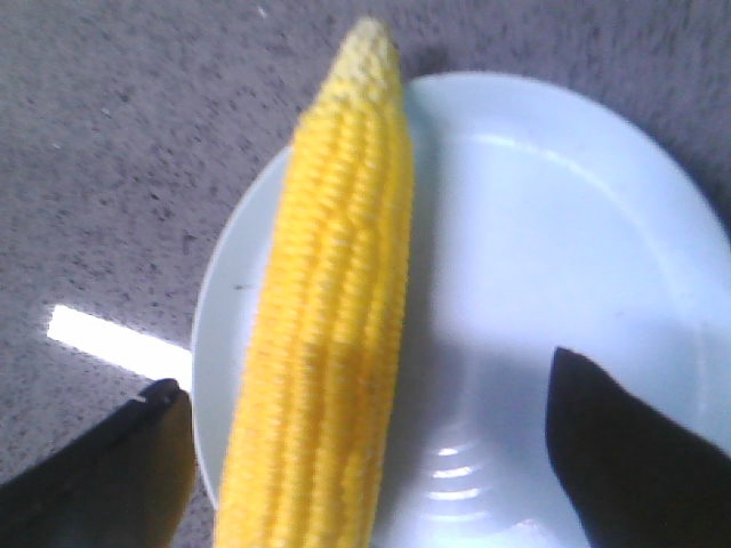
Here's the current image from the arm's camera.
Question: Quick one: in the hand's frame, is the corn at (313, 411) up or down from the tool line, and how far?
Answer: down: 2.8 cm

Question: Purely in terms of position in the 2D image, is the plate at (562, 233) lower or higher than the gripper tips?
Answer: higher

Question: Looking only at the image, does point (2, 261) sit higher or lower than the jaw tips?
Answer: higher

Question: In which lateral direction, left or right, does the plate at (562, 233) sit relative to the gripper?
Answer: right

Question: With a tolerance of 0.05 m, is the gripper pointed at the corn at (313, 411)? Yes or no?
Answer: yes

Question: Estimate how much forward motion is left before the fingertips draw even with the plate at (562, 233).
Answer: approx. 7.3 cm

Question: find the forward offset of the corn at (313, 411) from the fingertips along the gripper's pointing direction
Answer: approx. 4.0 cm

